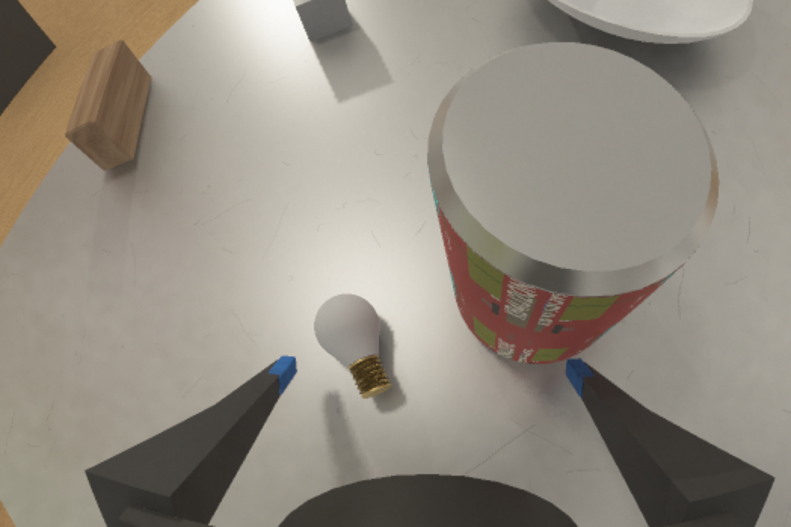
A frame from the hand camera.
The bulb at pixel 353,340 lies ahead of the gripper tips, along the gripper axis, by 10 mm.
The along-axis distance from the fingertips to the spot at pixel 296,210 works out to 72 mm.
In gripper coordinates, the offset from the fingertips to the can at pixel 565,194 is 29 mm right, 68 mm up and 62 mm back.
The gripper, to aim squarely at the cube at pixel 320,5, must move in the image up.
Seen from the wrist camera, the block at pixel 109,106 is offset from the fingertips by 211 mm left.
